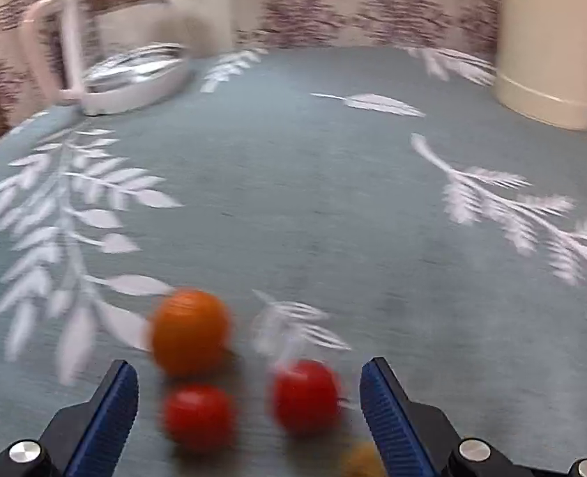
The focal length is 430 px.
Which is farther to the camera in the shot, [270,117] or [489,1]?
[489,1]

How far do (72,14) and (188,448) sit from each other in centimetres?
45.6

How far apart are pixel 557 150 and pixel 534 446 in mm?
266

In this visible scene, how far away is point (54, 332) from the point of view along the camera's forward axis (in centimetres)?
20.3

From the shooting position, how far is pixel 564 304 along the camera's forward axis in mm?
192

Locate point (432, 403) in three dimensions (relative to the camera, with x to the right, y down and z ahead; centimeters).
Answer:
(5.9, 6.7, 16.2)

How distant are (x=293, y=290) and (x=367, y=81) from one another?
0.30 m

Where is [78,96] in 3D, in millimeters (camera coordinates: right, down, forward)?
(-247, -170, 438)

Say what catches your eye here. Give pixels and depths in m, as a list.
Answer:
- thermos [559,19]: 0.300 m
- kettle [120,26]: 0.521 m
- orange [191,331]: 0.167 m

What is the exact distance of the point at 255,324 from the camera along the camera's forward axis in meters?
0.20

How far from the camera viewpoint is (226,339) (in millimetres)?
175

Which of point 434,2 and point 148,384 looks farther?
point 434,2

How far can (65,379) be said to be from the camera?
0.587ft

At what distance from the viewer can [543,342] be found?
0.579 feet

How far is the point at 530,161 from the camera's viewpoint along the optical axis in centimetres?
29.9

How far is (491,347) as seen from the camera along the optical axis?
0.18m

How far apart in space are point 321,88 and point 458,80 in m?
0.16

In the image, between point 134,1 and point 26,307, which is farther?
point 134,1
